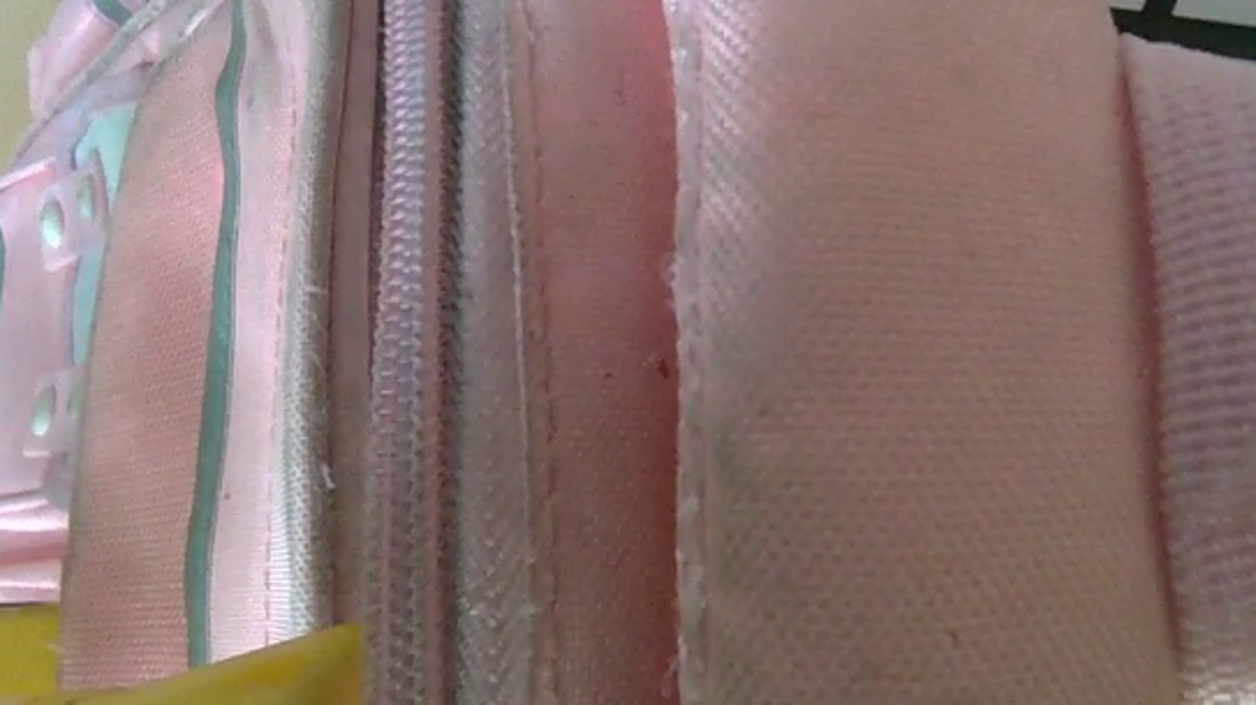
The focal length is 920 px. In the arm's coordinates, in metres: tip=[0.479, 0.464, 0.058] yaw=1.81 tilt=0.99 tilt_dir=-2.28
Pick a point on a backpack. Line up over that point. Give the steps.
Backpack: at (609, 234)
Going straight down, the gripper lands at: (743, 668)
Gap right in the image ≈ 0.007 m (measured in the arm's xy plane; from this camera angle, the point appears left of the landing spot)
Gap up in the image ≈ 0.037 m
Image right, in the arm's axes = (cos(yaw), sin(yaw)) = (cos(1.81), sin(1.81)) = (-0.237, 0.972)
Image up, in the arm's axes = (-sin(yaw), cos(yaw)) = (-0.972, -0.237)
Move = gap right · image right + gap up · image up = 0.007 · (-0.237, 0.972) + 0.037 · (-0.972, -0.237) = (-0.038, -0.002) m
New position = tip + move = (0.479, 0.464) + (-0.038, -0.002) = (0.441, 0.462) m
Length of the move = √((-0.038)² + (-0.002)²) = 0.038 m
Lined up before the move (within 0.02 m)? 0.038 ≥ 0.02, so no
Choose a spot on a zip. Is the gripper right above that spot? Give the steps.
Zip: at (408, 678)
Going straight down, the gripper lands at: (743, 668)
Gap right in the image ≈ -0.009 m
Gap up in the image ≈ 0.000 m
Image right, in the arm's axes = (cos(yaw), sin(yaw)) = (cos(1.81), sin(1.81)) = (-0.237, 0.972)
Image up, in the arm's axes = (-sin(yaw), cos(yaw)) = (-0.972, -0.237)
Move = gap right · image right + gap up · image up = -0.009 · (-0.237, 0.972) + 0.000 · (-0.972, -0.237) = (0.002, -0.009) m
New position = tip + move = (0.479, 0.464) + (0.002, -0.009) = (0.481, 0.455) m
Length of the move = √(0.002² + (-0.009)²) = 0.009 m
Lined up (within 0.02 m)? 0.009 < 0.02, so yes
